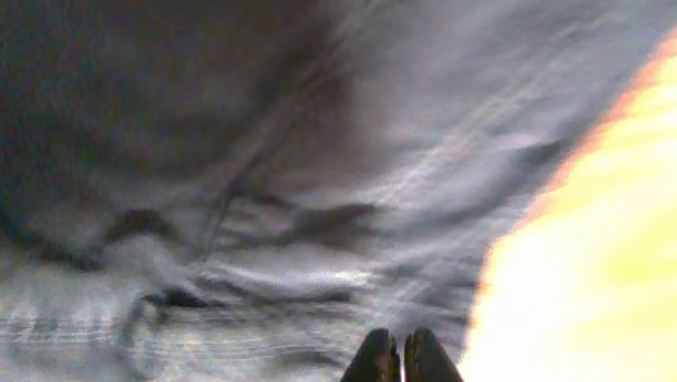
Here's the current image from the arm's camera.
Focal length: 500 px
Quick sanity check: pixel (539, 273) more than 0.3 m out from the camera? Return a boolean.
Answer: false
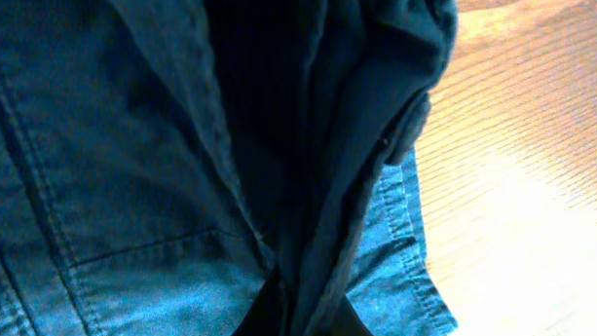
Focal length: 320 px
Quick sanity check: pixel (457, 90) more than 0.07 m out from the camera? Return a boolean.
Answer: true
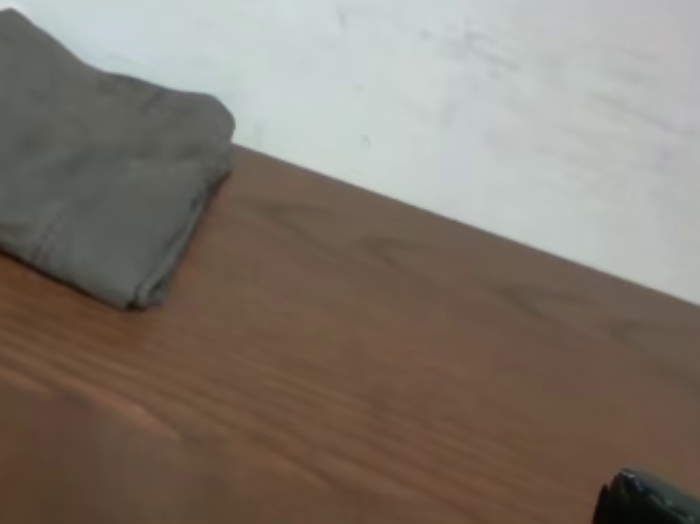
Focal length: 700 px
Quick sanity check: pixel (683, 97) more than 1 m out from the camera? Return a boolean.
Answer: false
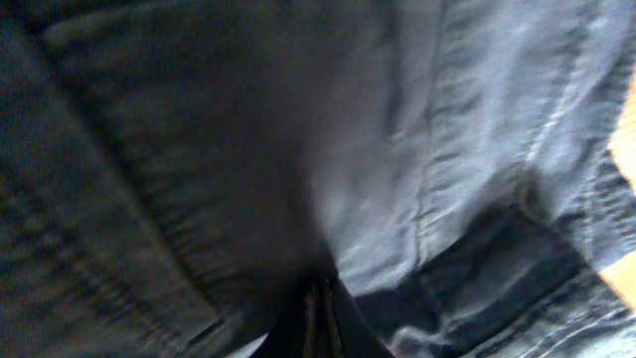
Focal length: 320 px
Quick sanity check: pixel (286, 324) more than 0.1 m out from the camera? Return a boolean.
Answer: false
